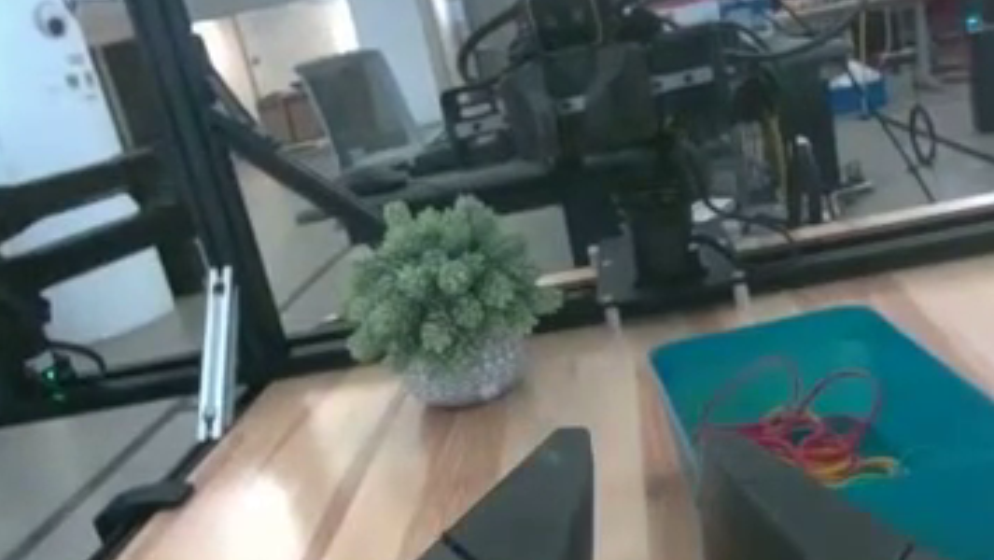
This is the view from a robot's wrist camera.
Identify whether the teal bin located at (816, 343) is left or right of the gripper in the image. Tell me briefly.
Right, judging by the image.
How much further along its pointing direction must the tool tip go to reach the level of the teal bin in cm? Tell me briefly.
36.9cm along the approach axis.
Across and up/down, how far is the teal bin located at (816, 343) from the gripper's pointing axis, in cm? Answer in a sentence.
The gripper should go 12.8cm to the right and 14.0cm down.
